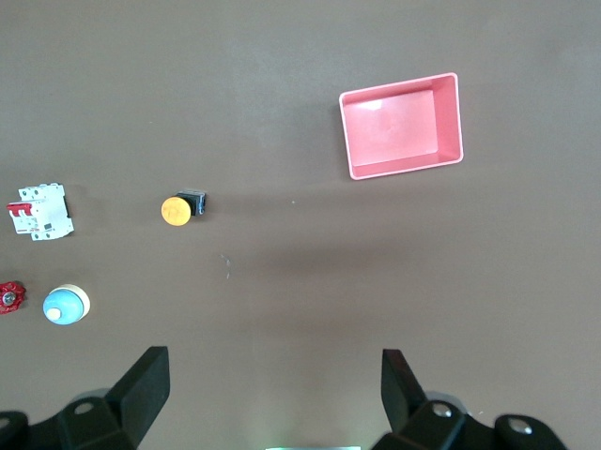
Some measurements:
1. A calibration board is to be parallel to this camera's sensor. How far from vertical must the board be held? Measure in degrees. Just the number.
76
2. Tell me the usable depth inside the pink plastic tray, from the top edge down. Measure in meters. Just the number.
0.07
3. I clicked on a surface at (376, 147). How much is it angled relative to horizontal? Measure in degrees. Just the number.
1
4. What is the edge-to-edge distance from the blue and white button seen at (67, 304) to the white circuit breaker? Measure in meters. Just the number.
0.08
